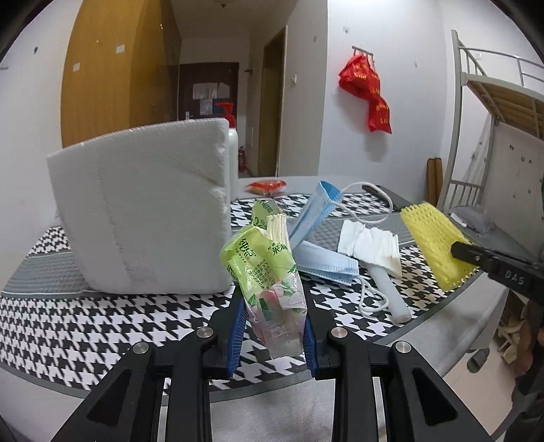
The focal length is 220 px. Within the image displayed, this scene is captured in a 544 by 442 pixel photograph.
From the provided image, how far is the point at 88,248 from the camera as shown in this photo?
0.153m

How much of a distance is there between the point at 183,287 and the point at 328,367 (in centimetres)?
16.9

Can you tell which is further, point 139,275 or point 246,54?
point 246,54

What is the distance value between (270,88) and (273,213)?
288.1 centimetres

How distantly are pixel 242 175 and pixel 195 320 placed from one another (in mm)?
3458

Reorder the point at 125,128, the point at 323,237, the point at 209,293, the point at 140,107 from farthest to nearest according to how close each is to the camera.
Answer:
the point at 140,107 > the point at 125,128 > the point at 323,237 > the point at 209,293

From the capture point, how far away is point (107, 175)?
0.433ft

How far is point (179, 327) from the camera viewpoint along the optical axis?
16.4cm

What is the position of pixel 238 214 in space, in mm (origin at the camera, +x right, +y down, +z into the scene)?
(-59, -12, 382)

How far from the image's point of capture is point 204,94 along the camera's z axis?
3.160 m

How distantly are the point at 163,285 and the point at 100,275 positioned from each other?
0.076m

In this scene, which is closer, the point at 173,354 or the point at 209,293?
the point at 173,354

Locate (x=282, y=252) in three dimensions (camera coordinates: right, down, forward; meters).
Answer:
(0.005, 0.016, 0.107)

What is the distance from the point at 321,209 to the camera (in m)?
0.201

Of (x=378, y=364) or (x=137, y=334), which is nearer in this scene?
(x=378, y=364)

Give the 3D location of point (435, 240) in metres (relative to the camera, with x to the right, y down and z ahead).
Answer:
(0.183, 0.019, 0.190)

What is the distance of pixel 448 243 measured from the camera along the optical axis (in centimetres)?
18.1

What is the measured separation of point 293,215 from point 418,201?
2.225 meters

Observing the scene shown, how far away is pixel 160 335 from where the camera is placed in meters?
0.153

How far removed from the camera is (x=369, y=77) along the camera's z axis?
3.701 feet

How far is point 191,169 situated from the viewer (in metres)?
0.148

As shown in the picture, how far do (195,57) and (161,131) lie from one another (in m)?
4.068

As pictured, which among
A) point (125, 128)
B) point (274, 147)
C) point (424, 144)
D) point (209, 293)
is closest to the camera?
point (209, 293)
